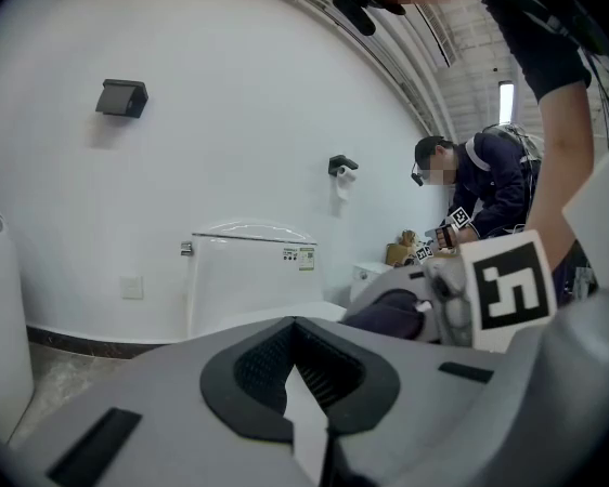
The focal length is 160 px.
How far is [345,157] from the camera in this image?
84.6 centimetres

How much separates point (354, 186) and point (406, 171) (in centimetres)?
97.7

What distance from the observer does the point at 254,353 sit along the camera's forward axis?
6.8 cm

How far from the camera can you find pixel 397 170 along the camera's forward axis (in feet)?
4.559

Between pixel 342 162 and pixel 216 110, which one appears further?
pixel 342 162

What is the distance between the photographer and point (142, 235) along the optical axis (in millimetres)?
446

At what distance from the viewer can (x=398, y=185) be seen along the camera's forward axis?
4.629ft

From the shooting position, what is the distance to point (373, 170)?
1156 mm

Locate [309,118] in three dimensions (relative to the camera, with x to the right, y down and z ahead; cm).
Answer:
(3.5, -71.6, 79.9)

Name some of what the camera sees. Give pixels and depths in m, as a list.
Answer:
- cistern (251,273): 0.393 m
- cloth (389,313): 0.130 m

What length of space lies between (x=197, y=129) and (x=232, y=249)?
56.3 centimetres

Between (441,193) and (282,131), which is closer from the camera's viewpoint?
(282,131)

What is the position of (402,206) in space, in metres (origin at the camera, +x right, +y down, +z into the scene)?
(0.975, -0.366, 1.480)

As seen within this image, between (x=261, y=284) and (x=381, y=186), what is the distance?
1.254 meters

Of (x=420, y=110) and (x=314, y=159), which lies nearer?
(x=314, y=159)

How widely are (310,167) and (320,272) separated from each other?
59.2cm

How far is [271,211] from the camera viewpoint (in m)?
0.738

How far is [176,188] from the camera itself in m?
0.498
